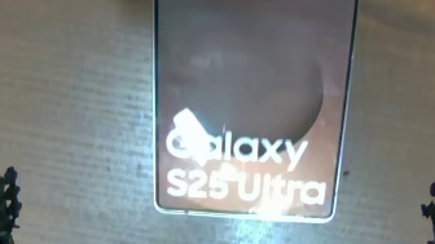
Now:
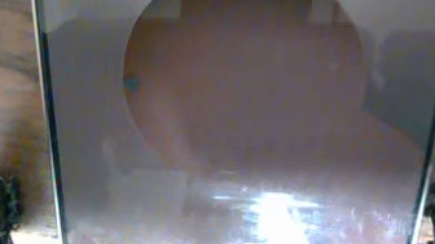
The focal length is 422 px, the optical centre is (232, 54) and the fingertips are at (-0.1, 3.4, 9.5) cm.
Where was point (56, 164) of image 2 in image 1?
[155, 9]
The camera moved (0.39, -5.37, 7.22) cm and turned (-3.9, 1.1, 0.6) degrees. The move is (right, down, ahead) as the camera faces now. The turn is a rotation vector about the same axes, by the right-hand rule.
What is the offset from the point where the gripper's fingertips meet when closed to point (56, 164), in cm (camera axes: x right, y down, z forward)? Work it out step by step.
Match in image 1: (155, 9)
Lens distortion: small
Without the rotation = (155, 9) rotated by (3.9, -1.1, -0.6) degrees = (145, -20)
Disparity in y = -20 - 164 = -184 px
Pixels from centre = -20 - 54 = -74 px
Depth = (focal length * move down - pixels from centre * move ahead) / disparity = (422 * (-5.37) - (-74) * 7.22) / (-184) = (-2266.14 - (-534.28)) / (-184) = -1731.86 / (-184) = 9.4 cm
Right of the camera = (x - centre x) * depth / focal length = (56 - 232) * 9.4 / 422 = -3.9 cm
Down from the camera = (y - centre y) * depth / focal length = (164 - 54) * 9.4 / 422 = 2.5 cm
Offset = (right, down, depth) - fingertips = (-3.9, 2.5, 9.4) - (-0.1, 3.4, 9.5) = (-3.8, -0.9, -0.1) cm
Between the fingers? maybe
